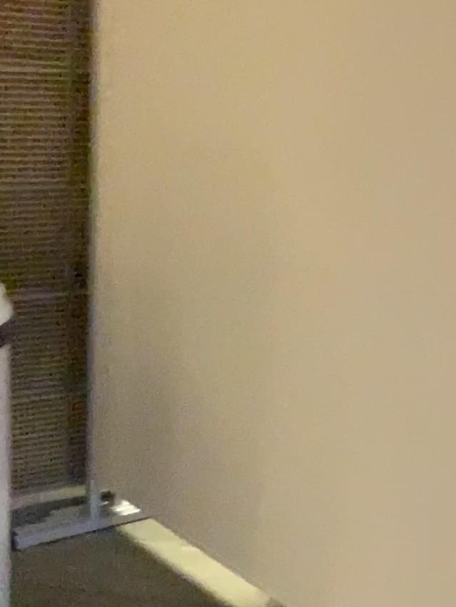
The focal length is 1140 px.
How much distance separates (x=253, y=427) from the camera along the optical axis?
84.3 inches

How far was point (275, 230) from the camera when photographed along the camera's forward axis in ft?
6.67

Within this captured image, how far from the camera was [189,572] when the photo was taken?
8.21 feet

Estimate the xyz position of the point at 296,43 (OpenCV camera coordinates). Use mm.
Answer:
(112, -427, 1940)

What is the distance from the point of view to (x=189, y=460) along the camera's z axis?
2330 mm

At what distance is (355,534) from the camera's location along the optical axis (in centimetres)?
193

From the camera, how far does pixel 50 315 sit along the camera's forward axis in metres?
2.74

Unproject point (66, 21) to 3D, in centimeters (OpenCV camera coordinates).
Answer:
(-36, -62, 258)

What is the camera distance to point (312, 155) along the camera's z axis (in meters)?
1.93

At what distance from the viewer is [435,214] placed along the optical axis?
1.72 metres

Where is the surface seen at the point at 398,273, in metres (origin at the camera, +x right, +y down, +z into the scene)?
(0.26, -0.05, 1.80)

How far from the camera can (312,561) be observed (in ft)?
6.68
